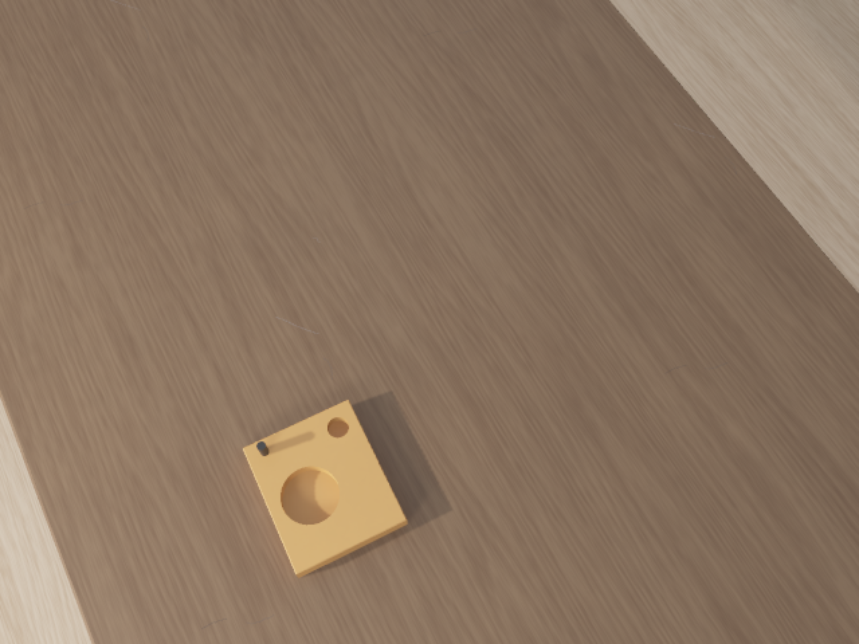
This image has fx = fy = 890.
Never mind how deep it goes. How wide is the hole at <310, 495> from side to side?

3 centimeters

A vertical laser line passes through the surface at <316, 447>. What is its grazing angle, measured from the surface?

90 degrees

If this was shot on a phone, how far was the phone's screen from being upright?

65 degrees

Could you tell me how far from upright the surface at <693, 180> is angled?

90 degrees

